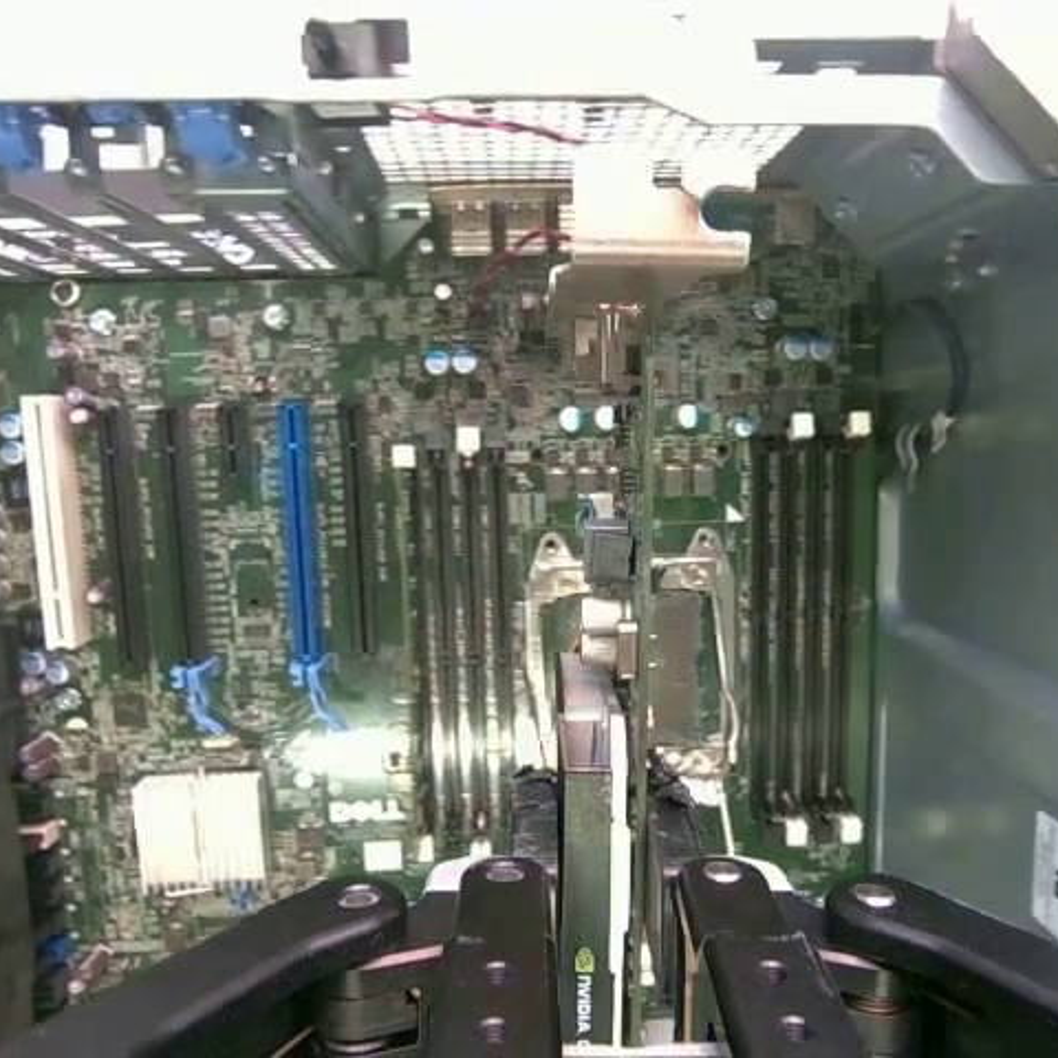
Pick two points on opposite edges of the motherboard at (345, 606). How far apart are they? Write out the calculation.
Real size ≈ 30.5 cm
Edge pixels: (24, 635), (873, 559)
Size in pixels = √((873 - 24)² + (635 - 559)²) = 852 px
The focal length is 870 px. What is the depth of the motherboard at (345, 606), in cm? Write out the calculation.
Distance = focal length · real size / size in pixels = 870 · 30.5 / 852 = 31.1 cm
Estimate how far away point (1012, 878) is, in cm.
24.1
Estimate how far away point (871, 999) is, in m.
0.094
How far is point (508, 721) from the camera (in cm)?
31.9
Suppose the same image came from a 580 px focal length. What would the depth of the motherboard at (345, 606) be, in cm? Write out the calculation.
Distance = focal length · real size / size in pixels = 580 · 30.5 / 852 = 20.8 cm
